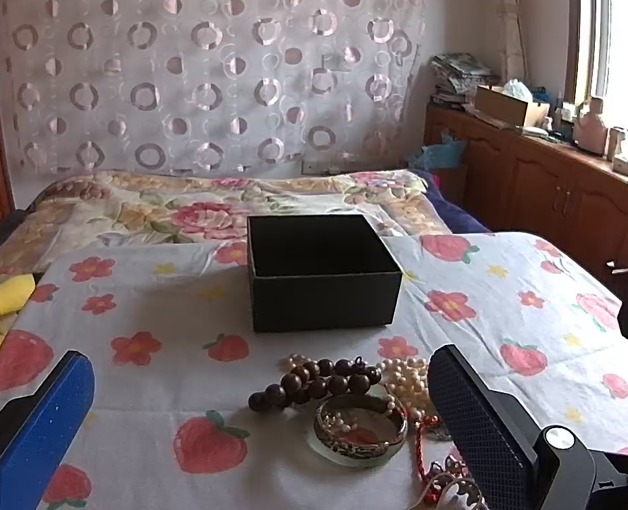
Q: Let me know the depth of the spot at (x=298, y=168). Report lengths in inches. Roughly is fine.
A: Approx. 90in.
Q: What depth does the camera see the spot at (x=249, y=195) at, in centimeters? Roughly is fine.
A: Approx. 139cm.
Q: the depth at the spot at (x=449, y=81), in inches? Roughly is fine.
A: Approx. 83in.
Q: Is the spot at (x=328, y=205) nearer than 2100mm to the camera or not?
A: Yes.
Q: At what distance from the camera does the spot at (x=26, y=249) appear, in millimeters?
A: Approx. 859mm.
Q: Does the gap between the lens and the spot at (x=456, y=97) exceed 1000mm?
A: Yes.
